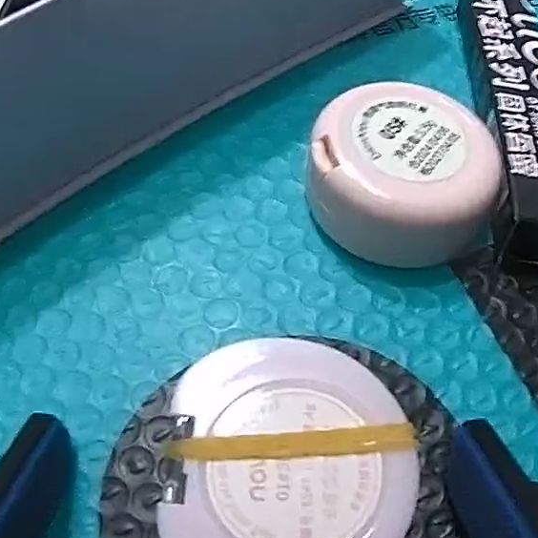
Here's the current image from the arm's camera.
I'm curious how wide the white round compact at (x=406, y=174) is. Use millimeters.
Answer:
47
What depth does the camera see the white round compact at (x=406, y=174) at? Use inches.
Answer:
5.1
